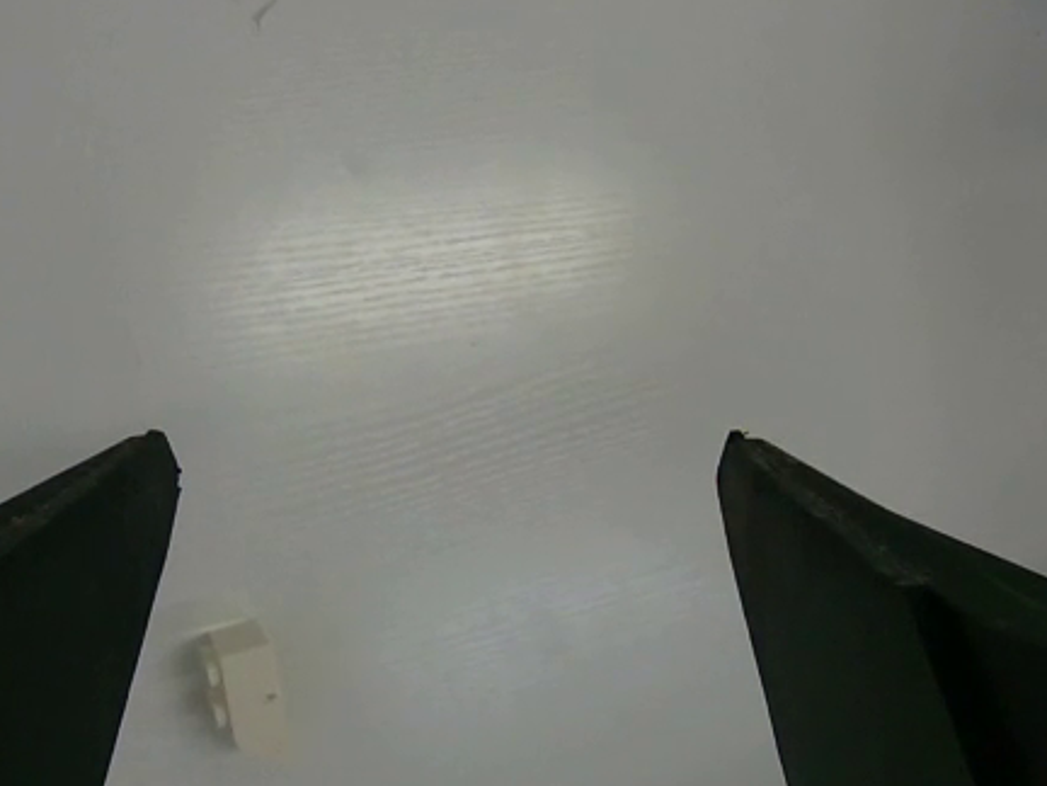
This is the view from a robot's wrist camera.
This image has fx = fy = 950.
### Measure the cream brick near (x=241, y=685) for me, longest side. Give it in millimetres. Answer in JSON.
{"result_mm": 50}

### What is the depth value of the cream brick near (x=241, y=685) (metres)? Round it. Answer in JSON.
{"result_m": 0.35}

